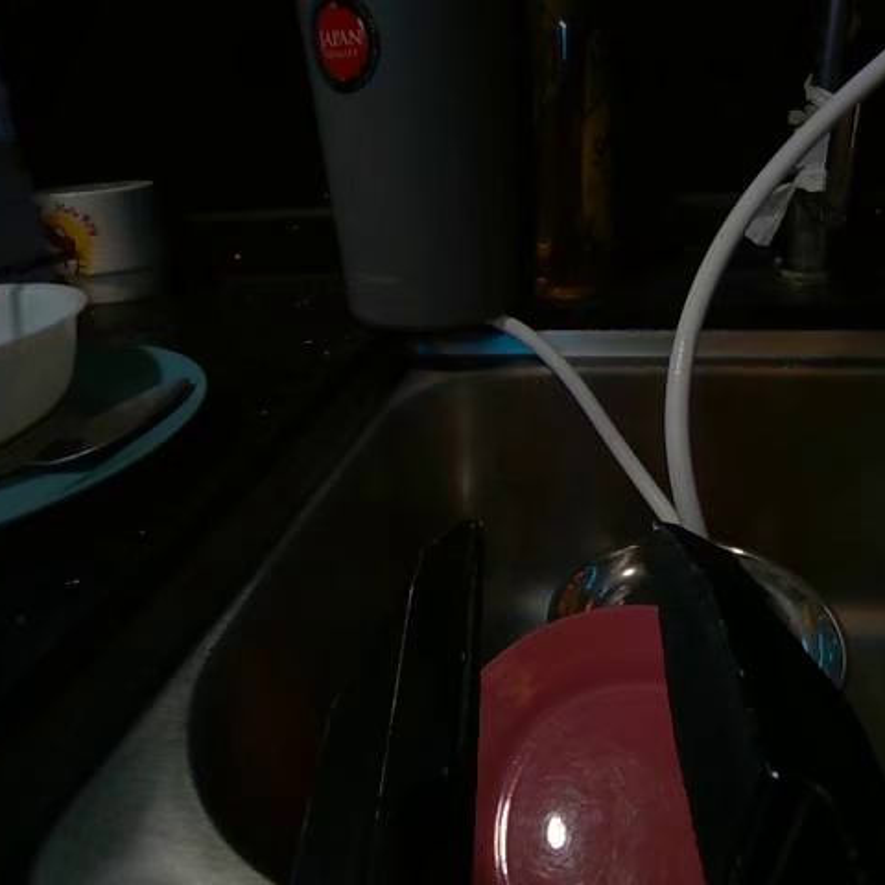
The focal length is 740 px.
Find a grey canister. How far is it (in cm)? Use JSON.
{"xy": [415, 82], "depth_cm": 39.9}
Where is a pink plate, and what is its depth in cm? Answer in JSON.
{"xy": [583, 801], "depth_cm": 33.4}
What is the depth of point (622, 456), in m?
0.437
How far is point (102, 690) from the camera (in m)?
0.207
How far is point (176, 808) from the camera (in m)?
0.186
